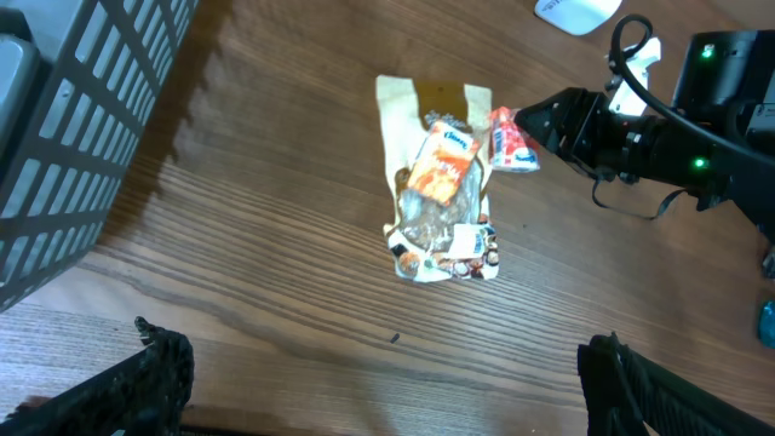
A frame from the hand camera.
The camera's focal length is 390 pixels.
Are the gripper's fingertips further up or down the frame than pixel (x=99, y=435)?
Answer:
up
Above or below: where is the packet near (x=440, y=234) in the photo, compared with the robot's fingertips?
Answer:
above
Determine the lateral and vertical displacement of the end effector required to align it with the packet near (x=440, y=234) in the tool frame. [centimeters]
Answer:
right: 5.6 cm and down: 13.3 cm
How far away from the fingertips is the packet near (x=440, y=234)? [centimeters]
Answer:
34.2 cm
